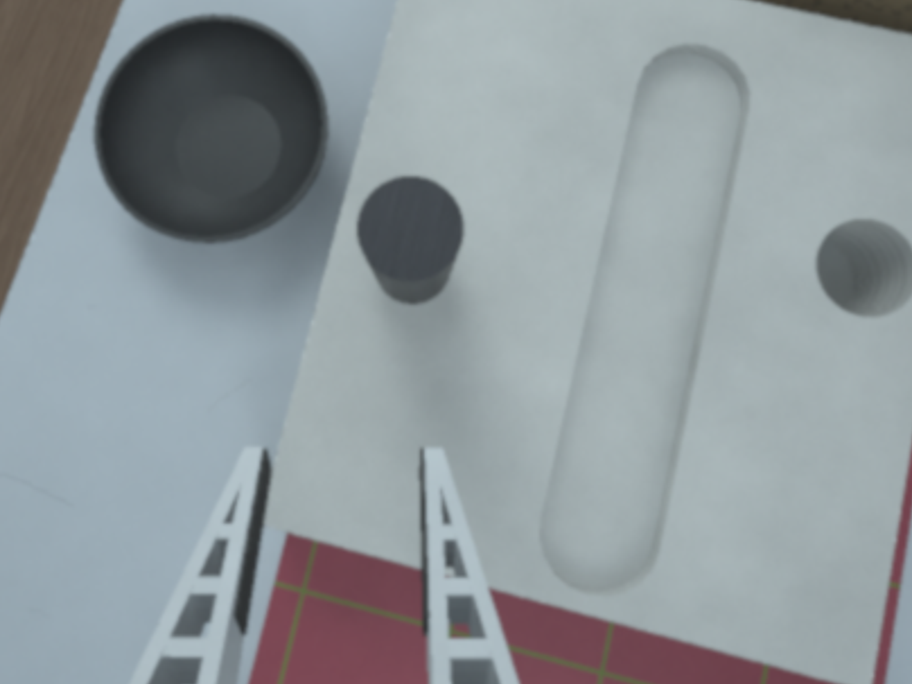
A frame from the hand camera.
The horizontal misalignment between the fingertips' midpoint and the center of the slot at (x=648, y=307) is 9.4 cm.
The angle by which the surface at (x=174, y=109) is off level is 31°.
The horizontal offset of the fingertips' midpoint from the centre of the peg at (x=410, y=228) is 5.0 cm.
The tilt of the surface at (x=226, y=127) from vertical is 90°.
